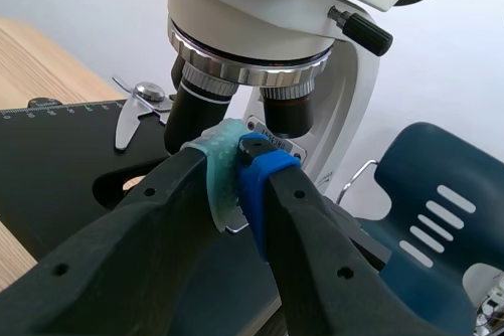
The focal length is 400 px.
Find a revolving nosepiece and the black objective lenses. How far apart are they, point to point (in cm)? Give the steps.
Revolving nosepiece: at (248, 61), depth ≈ 13.9 cm
Black objective lenses: at (290, 110), depth ≈ 16.3 cm
Offset in the image plane ≈ 2.2 cm
Depth offset = 16.3 − 13.9 = 2.4 cm
Total distance = √(offset in the image plane² + depth offset²) = √(2.2² + 2.4²) = 3.3 cm
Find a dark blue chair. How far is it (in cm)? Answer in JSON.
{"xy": [459, 212], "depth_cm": 105.6}
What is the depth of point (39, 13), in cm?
108.6
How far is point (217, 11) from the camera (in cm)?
12.6
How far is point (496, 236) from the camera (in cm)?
98.0
